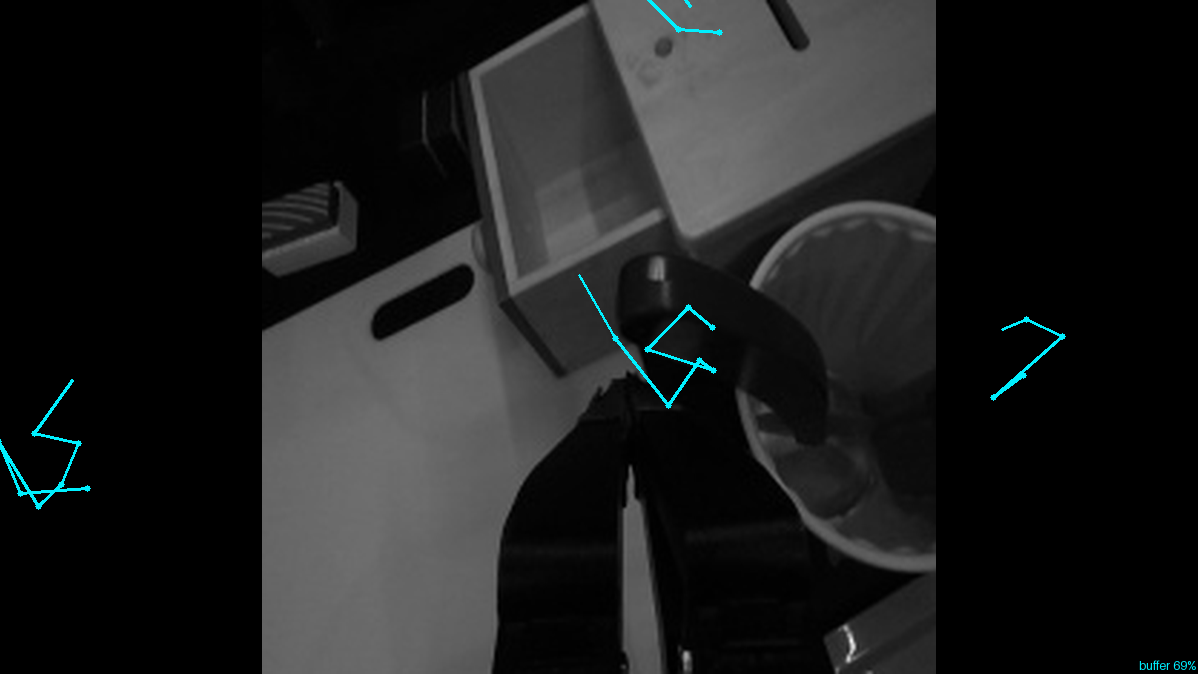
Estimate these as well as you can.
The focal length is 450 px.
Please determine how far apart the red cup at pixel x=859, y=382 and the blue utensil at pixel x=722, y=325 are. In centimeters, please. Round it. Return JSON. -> {"answer_cm": 17}
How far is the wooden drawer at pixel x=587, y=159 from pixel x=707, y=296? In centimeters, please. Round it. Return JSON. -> {"answer_cm": 24}
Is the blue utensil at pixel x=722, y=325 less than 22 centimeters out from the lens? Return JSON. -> {"answer": true}
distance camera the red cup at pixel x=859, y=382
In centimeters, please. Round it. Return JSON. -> {"answer_cm": 25}
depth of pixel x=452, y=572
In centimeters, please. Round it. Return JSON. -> {"answer_cm": 28}
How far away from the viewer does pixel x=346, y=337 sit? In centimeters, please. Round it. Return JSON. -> {"answer_cm": 35}
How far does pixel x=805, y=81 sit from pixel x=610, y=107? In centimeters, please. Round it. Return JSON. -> {"answer_cm": 14}
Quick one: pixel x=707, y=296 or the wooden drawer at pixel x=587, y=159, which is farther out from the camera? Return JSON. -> {"answer": "wooden drawer at pixel x=587, y=159"}
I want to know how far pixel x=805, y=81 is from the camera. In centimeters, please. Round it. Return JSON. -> {"answer_cm": 21}
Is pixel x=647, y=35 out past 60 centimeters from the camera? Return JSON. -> {"answer": false}
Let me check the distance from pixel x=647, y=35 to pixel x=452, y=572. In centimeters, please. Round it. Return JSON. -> {"answer_cm": 26}
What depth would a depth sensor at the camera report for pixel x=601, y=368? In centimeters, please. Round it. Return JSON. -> {"answer_cm": 30}
